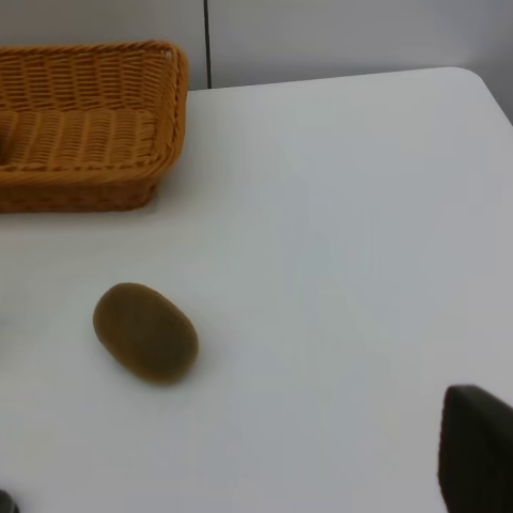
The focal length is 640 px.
Q: For a two-finger grasp, how wide is the brown fruit at column 146, row 332 (mm)?
A: 54 mm
Q: From the image, estimate how long the brown fruit at column 146, row 332 really is. [mm]
A: 82 mm
Q: Please report the distance between the lens and the brown fruit at column 146, row 332. [mm]
A: 425 mm
